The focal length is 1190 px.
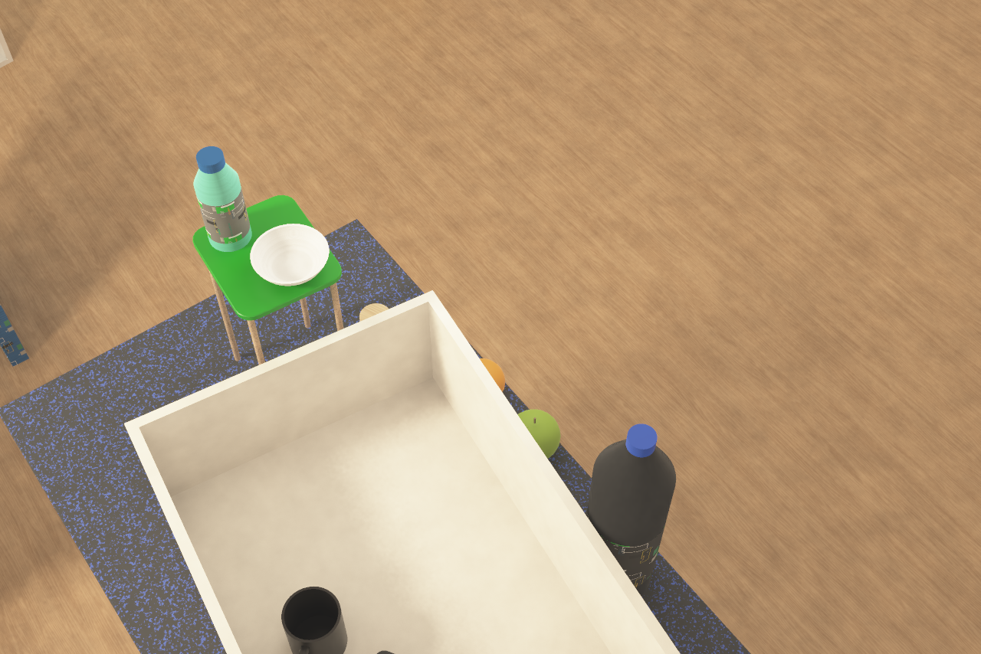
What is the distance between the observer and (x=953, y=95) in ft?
9.633

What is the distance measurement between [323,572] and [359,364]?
259 mm

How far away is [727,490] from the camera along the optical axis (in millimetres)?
2277

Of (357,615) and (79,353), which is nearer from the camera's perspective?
(357,615)

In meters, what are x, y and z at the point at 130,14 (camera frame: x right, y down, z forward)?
(-0.938, -0.816, 3.107)

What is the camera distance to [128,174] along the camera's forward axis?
108.80 inches

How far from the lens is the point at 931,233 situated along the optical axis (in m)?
2.666

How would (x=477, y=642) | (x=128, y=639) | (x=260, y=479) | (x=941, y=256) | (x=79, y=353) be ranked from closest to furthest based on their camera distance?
(x=477, y=642)
(x=260, y=479)
(x=128, y=639)
(x=79, y=353)
(x=941, y=256)

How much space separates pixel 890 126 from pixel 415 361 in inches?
69.51

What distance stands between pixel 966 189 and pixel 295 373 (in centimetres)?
190.2

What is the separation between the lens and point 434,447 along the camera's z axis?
154.4 cm

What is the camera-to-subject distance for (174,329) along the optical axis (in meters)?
1.659

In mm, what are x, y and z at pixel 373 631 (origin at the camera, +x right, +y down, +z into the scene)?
(-137, 356, 1395)

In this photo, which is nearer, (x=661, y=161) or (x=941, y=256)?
(x=941, y=256)

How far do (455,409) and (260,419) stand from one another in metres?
0.257

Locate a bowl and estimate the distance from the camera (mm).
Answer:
[290,254], 1405 mm

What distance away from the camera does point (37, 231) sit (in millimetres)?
2659

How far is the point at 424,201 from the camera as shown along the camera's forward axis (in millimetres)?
2719
